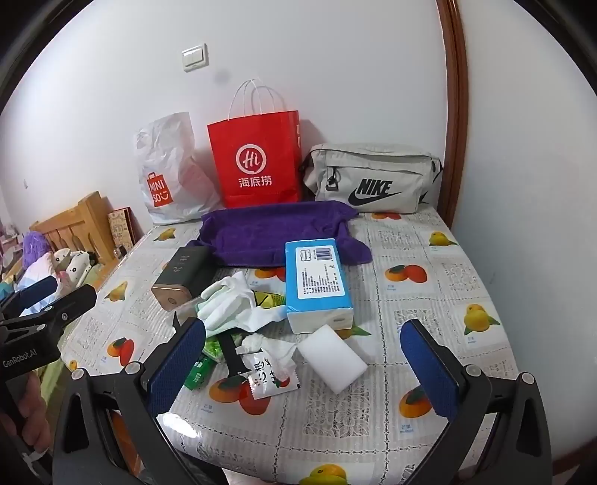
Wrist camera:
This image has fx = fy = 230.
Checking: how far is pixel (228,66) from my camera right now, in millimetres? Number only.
495

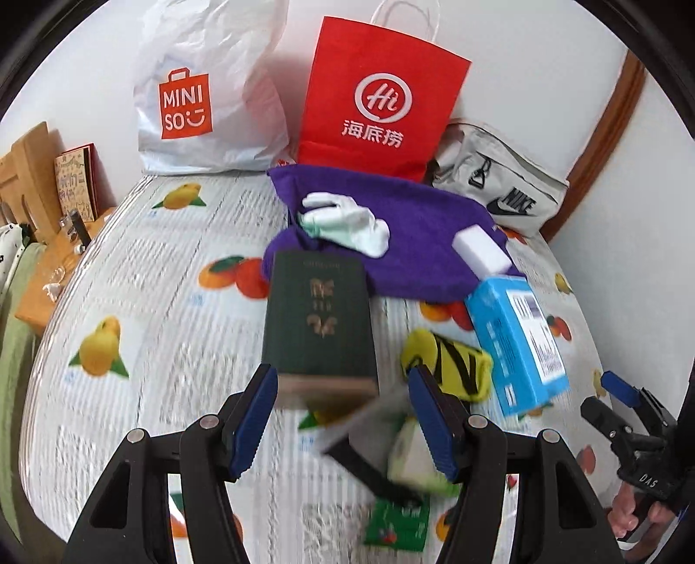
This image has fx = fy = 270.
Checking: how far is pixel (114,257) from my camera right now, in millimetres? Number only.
231

